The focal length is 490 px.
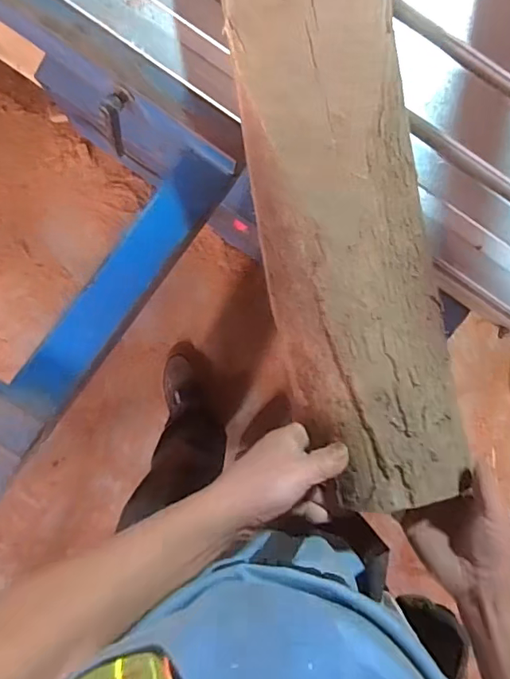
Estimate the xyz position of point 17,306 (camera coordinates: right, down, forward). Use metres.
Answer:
(-0.628, -0.104, 1.333)

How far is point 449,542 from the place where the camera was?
49.9 centimetres

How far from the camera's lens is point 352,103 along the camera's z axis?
430mm

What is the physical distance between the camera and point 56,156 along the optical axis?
127.4 centimetres

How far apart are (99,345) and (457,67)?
514 millimetres

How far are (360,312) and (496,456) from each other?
115.5 cm

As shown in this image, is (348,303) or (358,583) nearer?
(348,303)

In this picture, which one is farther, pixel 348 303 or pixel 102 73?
pixel 102 73

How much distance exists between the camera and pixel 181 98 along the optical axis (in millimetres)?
484

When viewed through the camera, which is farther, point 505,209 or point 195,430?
point 195,430

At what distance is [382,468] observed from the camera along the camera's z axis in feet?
1.513

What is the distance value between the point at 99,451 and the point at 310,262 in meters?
1.037

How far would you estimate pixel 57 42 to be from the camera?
0.490m

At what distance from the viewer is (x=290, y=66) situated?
0.426 meters

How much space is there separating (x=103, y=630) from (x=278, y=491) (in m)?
0.151

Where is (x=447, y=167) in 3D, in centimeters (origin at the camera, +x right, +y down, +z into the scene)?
(21.6, -19.5, 50.9)

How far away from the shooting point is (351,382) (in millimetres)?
450

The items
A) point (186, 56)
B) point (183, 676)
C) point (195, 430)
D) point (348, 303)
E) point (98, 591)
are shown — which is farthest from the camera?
point (195, 430)

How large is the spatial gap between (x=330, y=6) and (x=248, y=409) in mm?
1030

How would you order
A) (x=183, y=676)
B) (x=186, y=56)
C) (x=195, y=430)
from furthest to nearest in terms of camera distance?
1. (x=195, y=430)
2. (x=186, y=56)
3. (x=183, y=676)

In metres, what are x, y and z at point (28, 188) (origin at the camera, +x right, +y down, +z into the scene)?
(-0.607, -0.416, 1.285)

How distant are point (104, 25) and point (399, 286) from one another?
411 mm

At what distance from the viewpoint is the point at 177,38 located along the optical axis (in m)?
0.483
